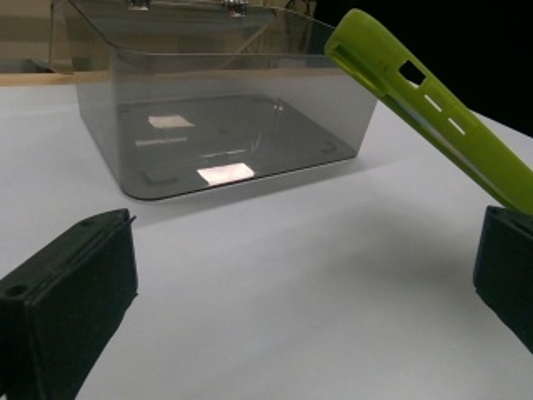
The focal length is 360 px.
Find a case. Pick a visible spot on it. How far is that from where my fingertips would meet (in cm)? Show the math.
Where the fingertips would meet: at (300, 220), depth ≈ 11.2 cm
Case: at (447, 117), depth ≈ 14.9 cm
Ahead = object depth − fingertip depth = 14.9 − 11.2 = 3.7 cm
Right of the fingertips ≈ 6.5 cm
Down from the fingertips ≈ -4.0 cm
Straight-line distance = √(ahead² + right² + down²) = √(3.7² + 6.5² + (-4.0)²) = 8.5 cm
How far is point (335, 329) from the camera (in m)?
0.19
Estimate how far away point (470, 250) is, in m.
0.26
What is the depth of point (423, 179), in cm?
33.8
